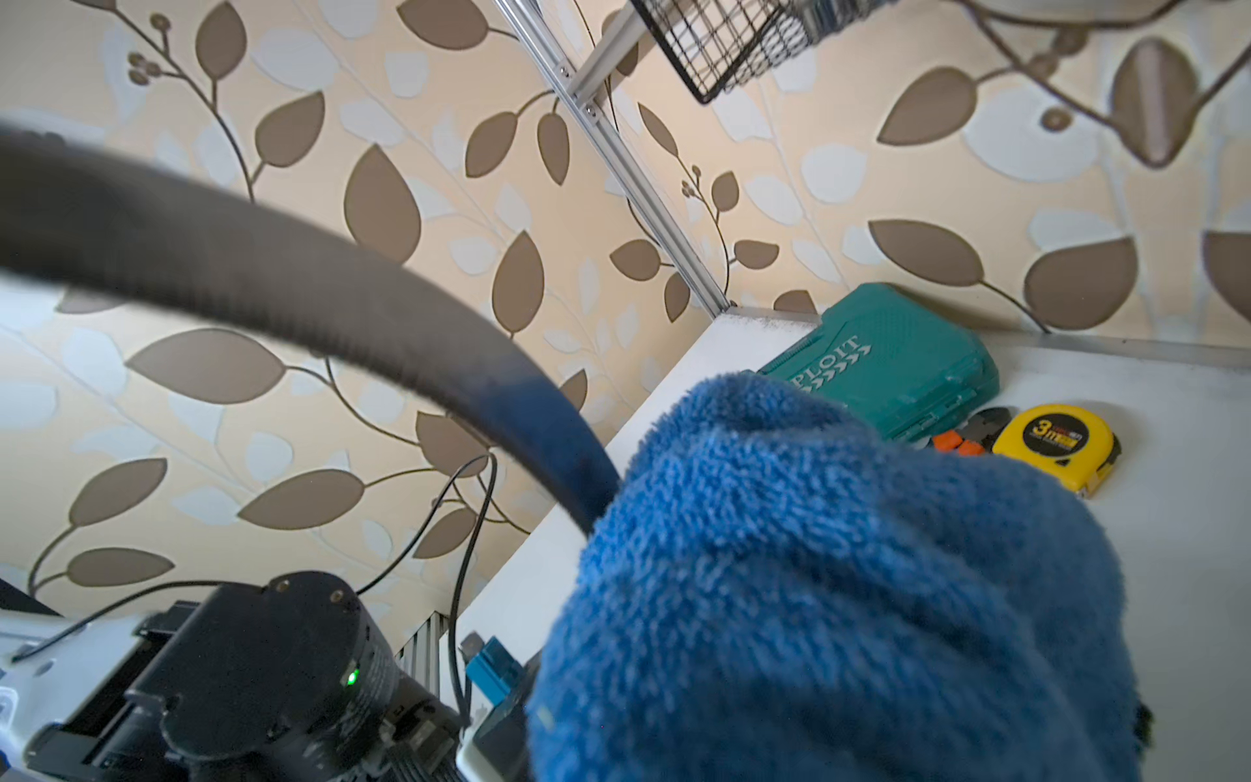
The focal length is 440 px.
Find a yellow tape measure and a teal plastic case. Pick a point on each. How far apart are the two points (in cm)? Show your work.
Yellow tape measure: at (1057, 438), depth: about 30.5 cm
Teal plastic case: at (883, 360), depth: about 41.4 cm
Offset across the image: about 8.2 cm
Depth offset = 41.4 - 30.5 = 10.9 cm
Total distance = sqrt(offset across the image^2 + depth offset^2) = sqrt(8.2^2 + 10.9^2) = 13.6 cm
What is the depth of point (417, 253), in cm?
66.8
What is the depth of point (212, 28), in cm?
53.7
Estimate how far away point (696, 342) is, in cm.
81.1
